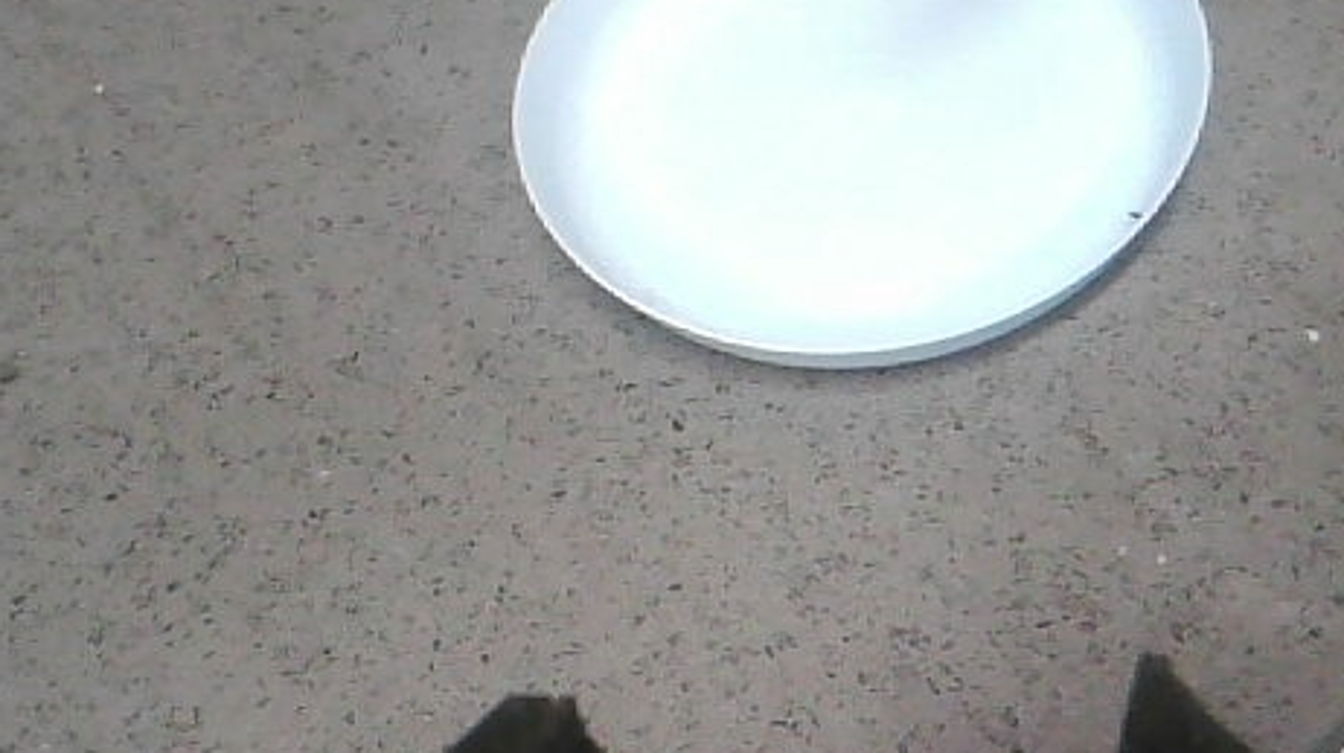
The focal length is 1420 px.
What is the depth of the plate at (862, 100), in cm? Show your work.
Real size ≈ 18.1 cm
Opposite edges: (516, 103), (1205, 103)
Size in the image = 1205 - 516 = 689 px
Depth = focal length · real size / size in the image = 1420 · 18.1 / 689 = 37.3 cm
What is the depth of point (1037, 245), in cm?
36.0
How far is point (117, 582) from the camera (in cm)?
34.4
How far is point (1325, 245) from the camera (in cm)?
35.4
